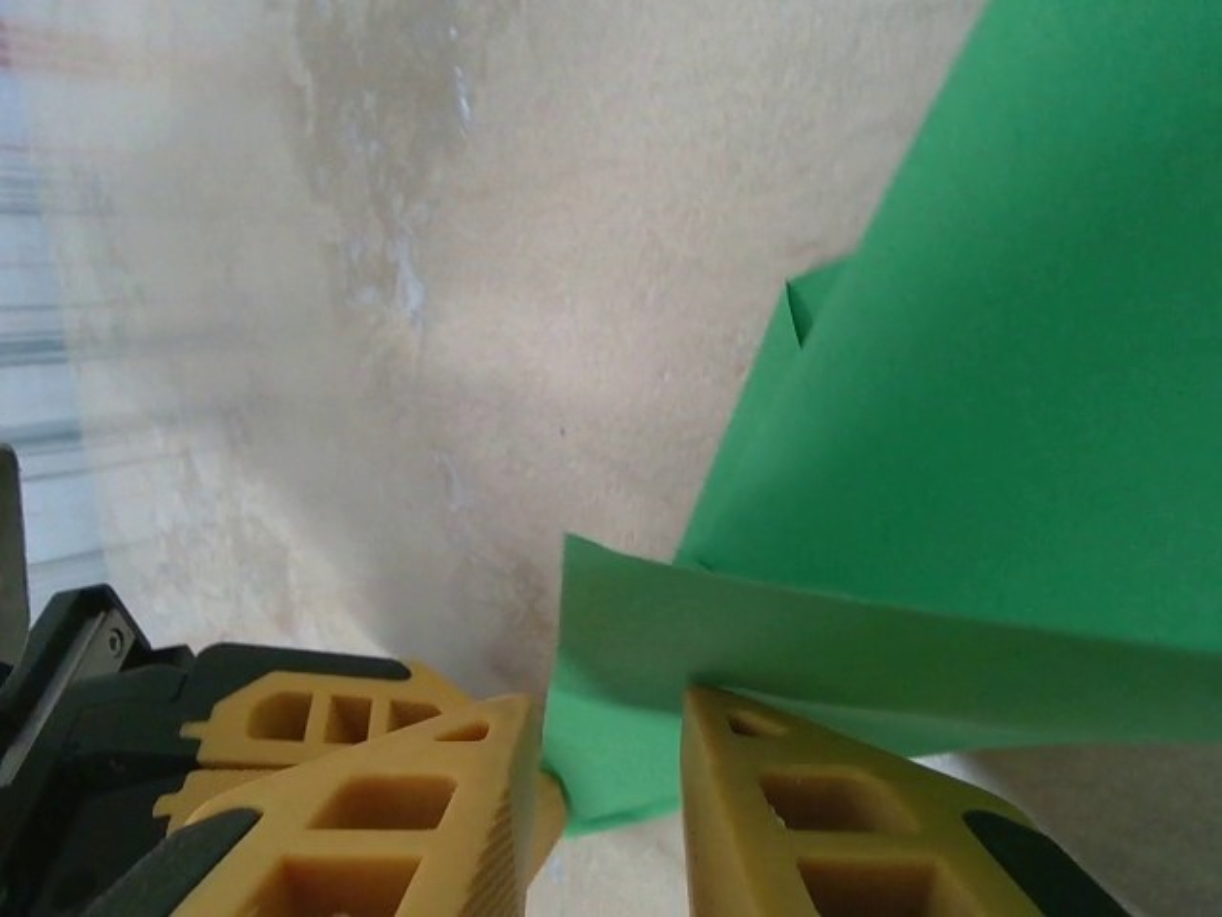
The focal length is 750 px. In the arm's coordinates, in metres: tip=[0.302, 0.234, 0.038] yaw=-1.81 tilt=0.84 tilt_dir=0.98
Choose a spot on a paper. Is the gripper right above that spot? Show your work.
Paper: at (955, 440)
Where the gripper would land: (631, 715)
Error right in the image ≈ 0.032 m
Error up in the image ≈ 0.038 m
Image right, in the arm's axes = (cos(yaw), sin(yaw)) = (cos(-1.81), sin(-1.81)) = (-0.237, -0.972)
Image up, in the arm's axes = (-sin(yaw), cos(yaw)) = (0.972, -0.237)
Move = error right × image right + error up × image up = 0.032 × (-0.237, -0.972) + 0.038 × (0.972, -0.237) = (0.029, -0.040) m
Target = tip + move = (0.302, 0.234) + (0.029, -0.040) = (0.331, 0.194) m
Distance to move = √(0.029² + (-0.040)²) = 0.049 m
Lined up (within 0.02 m)? 0.049 ≥ 0.02, so no
